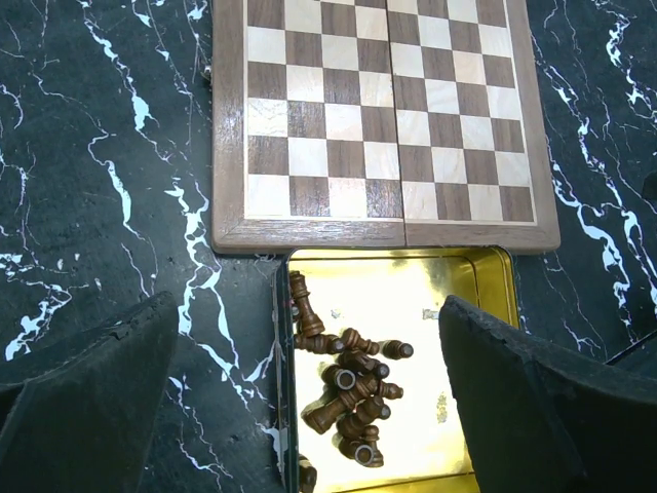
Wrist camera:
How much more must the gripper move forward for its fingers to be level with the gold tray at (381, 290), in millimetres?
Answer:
117 mm
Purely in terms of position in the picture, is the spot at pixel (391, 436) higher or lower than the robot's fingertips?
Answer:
lower
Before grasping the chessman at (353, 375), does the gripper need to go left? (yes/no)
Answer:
no
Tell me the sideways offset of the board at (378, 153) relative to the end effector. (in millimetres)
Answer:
52 mm to the right
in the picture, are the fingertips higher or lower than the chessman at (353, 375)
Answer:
higher
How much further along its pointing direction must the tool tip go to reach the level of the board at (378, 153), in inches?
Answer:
7.8 in
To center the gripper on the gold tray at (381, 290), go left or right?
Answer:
right
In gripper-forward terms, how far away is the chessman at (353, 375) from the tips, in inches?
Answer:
1.8 in
